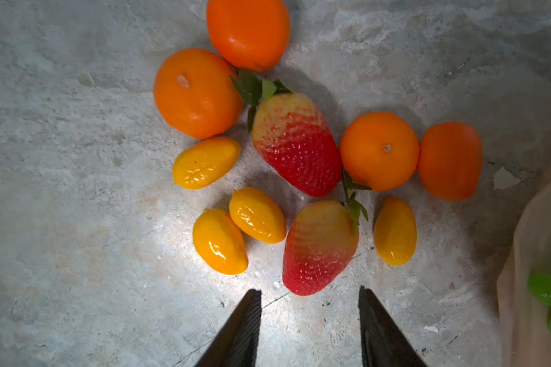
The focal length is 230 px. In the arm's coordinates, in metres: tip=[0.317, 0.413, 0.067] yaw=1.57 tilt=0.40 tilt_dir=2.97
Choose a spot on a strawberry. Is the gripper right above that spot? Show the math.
Strawberry: at (324, 232)
Where the gripper would land: (301, 265)
Gap right in the picture: about 0.013 m
Gap up in the picture: about 0.018 m
Picture right, in the arm's axes = (cos(yaw), sin(yaw)) = (cos(1.57), sin(1.57)) = (0.001, 1.000)
Picture up, in the arm's axes = (-sin(yaw), cos(yaw)) = (-1.000, 0.001)
Move = gap right * picture right + gap up * picture up = 0.013 * (0.001, 1.000) + 0.018 * (-1.000, 0.001) = (-0.018, 0.013) m
Goal = tip + move = (0.317, 0.413) + (-0.018, 0.013) = (0.299, 0.426) m
Distance to move = sqrt((-0.018)^2 + 0.013^2) = 0.022 m
Lined up (within 0.02 m)? 0.022 >= 0.02, so no
